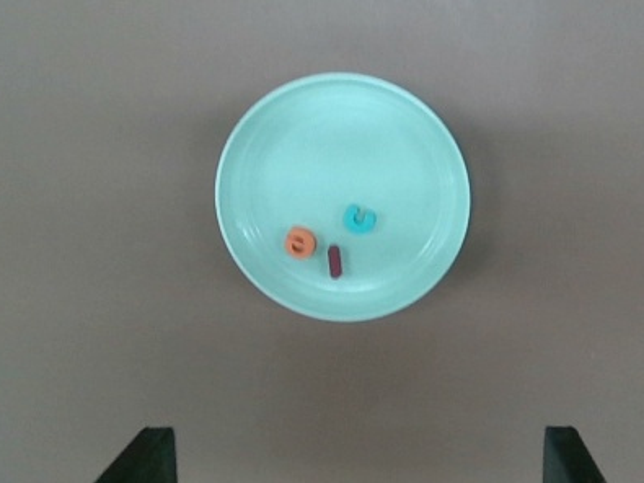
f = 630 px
Query: Tell me the horizontal and vertical moves to align the end effector with the green plate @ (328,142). Answer in a sentence.
Result: Correction is 4.7 cm to the left and 8.0 cm up.
Query: Along the approach direction, how far must the gripper still advance to reach the green plate? Answer in a sentence.
Result: I'd say 34.1 cm.
